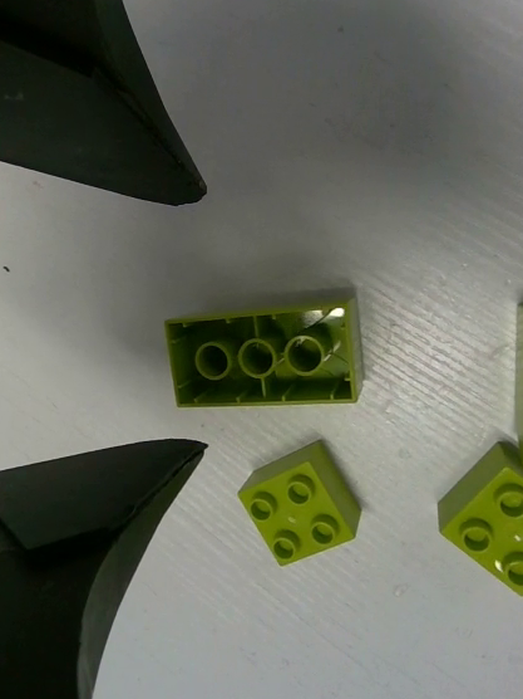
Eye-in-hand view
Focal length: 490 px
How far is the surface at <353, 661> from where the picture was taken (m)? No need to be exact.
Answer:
0.20
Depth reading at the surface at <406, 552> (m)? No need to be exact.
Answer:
0.18
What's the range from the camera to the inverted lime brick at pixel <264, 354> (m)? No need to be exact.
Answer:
0.17
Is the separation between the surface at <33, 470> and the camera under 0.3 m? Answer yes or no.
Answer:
Yes
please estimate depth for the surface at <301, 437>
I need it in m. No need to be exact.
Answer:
0.19
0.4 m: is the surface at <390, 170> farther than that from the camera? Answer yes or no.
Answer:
No
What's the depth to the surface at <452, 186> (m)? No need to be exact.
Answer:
0.16
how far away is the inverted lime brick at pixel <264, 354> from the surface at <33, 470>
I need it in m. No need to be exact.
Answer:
0.08
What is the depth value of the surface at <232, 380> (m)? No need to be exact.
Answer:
0.17
